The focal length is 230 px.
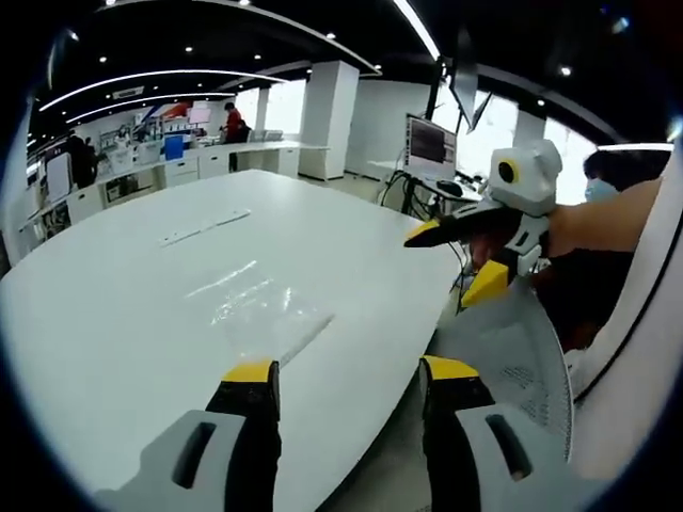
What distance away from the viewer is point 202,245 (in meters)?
0.44

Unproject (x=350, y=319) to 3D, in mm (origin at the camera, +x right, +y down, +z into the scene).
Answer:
(4, 97, 343)

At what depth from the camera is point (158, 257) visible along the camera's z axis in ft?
1.23

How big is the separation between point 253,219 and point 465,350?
1.962 feet

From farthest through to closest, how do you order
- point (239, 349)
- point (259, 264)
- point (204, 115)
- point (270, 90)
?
point (270, 90) → point (204, 115) → point (259, 264) → point (239, 349)

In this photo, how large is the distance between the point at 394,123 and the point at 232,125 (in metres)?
3.28

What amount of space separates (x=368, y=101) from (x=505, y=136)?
9.904 feet

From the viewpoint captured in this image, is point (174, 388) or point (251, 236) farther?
point (251, 236)

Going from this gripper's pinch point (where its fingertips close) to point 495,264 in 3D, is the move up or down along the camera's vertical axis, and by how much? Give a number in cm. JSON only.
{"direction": "up", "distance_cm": 4.5}

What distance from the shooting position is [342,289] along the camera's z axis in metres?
0.40

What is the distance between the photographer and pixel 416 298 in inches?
16.23

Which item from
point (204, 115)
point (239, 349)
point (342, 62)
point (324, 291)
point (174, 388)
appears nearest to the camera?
point (174, 388)

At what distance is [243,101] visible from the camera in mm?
5126

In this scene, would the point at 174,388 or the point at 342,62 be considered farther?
the point at 342,62

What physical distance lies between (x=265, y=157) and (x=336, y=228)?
2797 millimetres

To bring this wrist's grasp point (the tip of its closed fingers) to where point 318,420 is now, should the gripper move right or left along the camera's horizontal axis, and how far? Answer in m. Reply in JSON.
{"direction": "left", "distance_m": 0.029}

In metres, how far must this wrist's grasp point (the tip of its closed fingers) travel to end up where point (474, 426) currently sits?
0.09

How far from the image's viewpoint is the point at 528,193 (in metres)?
0.16

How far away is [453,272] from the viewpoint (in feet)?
1.69

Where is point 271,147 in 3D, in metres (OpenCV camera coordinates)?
(-1.018, -1.454, 2.644)

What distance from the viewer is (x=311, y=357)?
271 millimetres

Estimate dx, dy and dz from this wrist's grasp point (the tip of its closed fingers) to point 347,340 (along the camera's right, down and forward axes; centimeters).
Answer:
(0.1, 6.8, 18.1)

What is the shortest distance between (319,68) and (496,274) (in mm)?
4919

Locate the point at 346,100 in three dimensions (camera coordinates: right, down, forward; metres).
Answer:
(-0.036, -3.056, 3.672)

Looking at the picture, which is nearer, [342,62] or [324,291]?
[324,291]

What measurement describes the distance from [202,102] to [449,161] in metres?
7.85

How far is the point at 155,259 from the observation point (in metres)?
0.36
